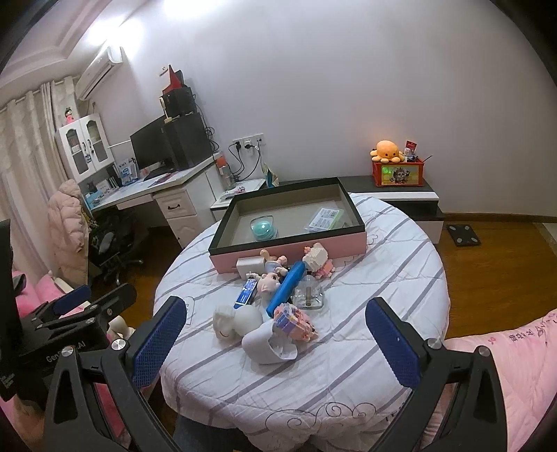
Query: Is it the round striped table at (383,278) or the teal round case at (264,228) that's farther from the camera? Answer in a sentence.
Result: When the round striped table at (383,278) and the teal round case at (264,228) are compared by camera distance, the farther is the teal round case.
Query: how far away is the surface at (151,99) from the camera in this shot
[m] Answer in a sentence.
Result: From where the picture was taken, the surface at (151,99) is about 1.372 m away.
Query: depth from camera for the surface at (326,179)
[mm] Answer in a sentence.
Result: The surface at (326,179) has a depth from the camera of 516 mm.
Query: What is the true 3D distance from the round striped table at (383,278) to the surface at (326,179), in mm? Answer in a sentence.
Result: The direct distance between the round striped table at (383,278) and the surface at (326,179) works out to 306 mm.
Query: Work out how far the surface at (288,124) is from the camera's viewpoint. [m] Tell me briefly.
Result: The depth of the surface at (288,124) is 1.306 m.
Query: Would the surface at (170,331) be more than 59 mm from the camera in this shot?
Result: yes
